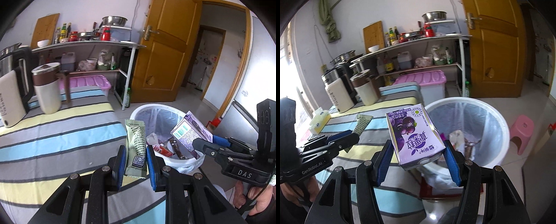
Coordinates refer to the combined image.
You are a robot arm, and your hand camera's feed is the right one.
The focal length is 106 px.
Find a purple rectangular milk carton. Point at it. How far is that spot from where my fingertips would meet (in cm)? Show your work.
Where the fingertips would meet: at (418, 145), depth ≈ 12.9 cm
Purple rectangular milk carton: at (414, 137), depth ≈ 11.3 cm
Ahead = object depth - fingertip depth = 11.3 - 12.9 = -1.6 cm
Right of the fingertips ≈ -0.4 cm
Down from the fingertips ≈ -1.3 cm
Distance = sqrt(ahead^2 + right^2 + down^2) = sqrt((-1.6)^2 + (-0.4)^2 + (-1.3)^2) = 2.1 cm
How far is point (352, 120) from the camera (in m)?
0.353
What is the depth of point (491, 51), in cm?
73.5
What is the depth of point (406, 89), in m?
0.444
